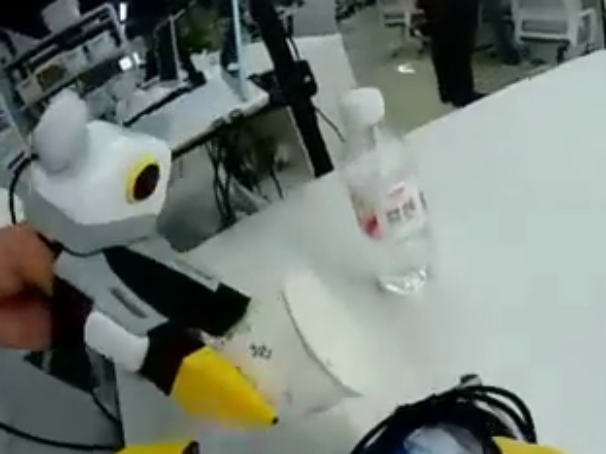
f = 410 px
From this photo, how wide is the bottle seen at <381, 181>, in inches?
Approximately 2.0 inches.
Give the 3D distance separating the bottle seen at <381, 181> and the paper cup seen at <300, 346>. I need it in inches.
~6.2 inches
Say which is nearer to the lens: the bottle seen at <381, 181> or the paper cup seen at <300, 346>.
The paper cup is the nearer one.
